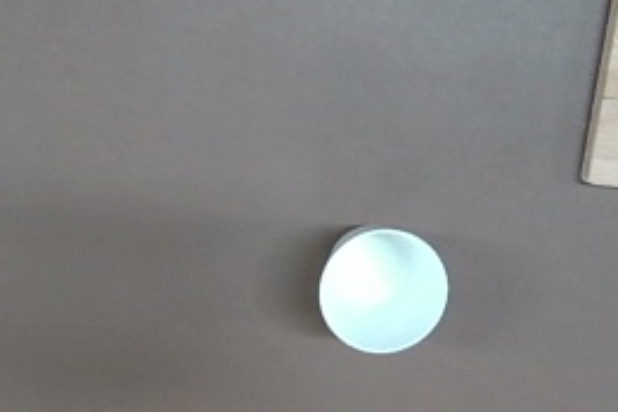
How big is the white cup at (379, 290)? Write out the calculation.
Actual size ≈ 7.8 cm
Edges: (320, 290), (446, 290)
Size in the image = 446 - 320 = 126 px
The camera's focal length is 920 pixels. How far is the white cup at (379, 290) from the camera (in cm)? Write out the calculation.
Distance from the camera = focal length · actual size / size in the image = 920 · 7.8 / 126 = 57.0 cm
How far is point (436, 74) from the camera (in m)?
0.596
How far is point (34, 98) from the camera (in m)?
0.606
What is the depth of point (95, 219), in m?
0.625
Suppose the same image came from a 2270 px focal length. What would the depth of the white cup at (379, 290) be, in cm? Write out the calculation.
Distance from the camera = focal length · actual size / size in the image = 2270 · 7.8 / 126 = 140.5 cm
